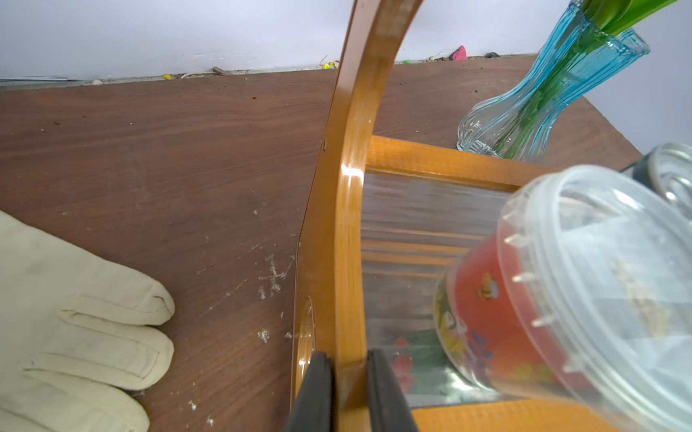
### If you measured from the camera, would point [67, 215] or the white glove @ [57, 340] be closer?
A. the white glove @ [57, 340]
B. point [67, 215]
A. the white glove @ [57, 340]

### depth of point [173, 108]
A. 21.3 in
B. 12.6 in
B. 12.6 in

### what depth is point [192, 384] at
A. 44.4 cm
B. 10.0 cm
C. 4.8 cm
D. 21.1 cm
D. 21.1 cm

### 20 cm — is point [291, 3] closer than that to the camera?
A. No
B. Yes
A. No

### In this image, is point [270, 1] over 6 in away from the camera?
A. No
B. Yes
B. Yes

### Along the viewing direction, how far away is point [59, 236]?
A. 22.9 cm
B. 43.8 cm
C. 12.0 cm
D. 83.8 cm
A. 22.9 cm

